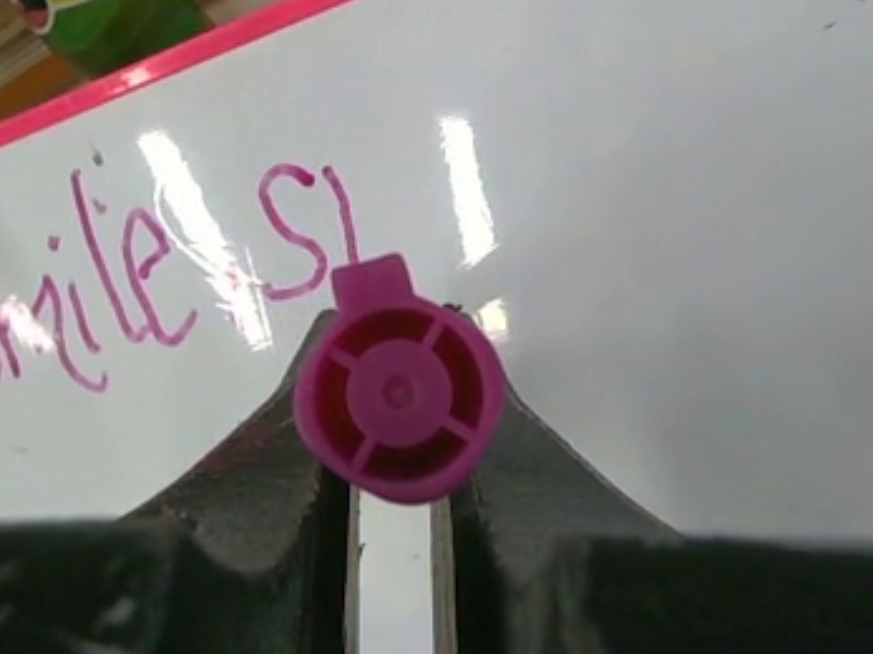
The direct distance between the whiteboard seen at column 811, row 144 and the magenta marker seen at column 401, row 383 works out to 127 mm.
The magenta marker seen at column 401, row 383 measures 16 mm across.
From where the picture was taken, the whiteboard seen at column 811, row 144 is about 181 mm away.
